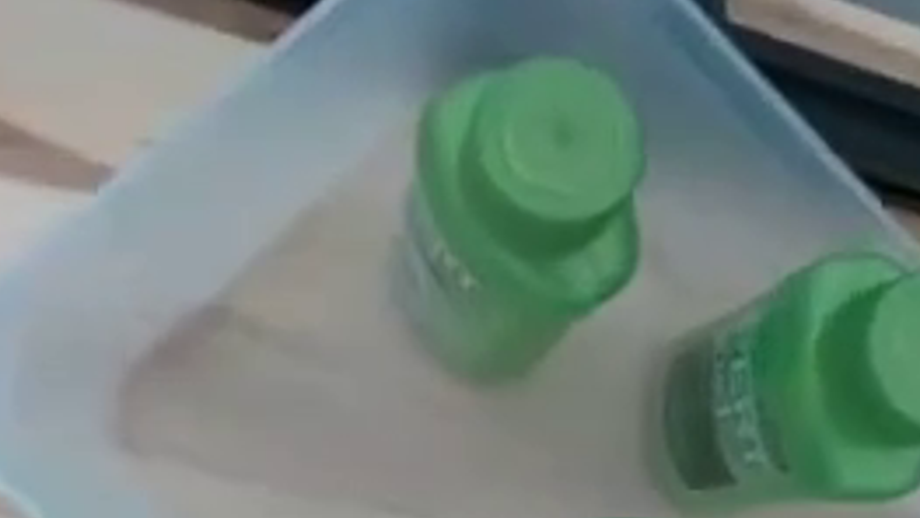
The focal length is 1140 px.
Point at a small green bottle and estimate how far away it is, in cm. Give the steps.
Position in the image: (862, 369)
Opposite edges: (833, 257), (845, 498)
Apparent span = √((845 − 833)² + (498 − 257)²) = 241 px
Actual span ≈ 3.4 cm
Depth = focal length × actual span / apparent span = 1140 × 3.4 / 241 = 16.1 cm
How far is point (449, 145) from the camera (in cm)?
15.4
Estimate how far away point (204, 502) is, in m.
0.221
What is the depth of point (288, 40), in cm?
16.8
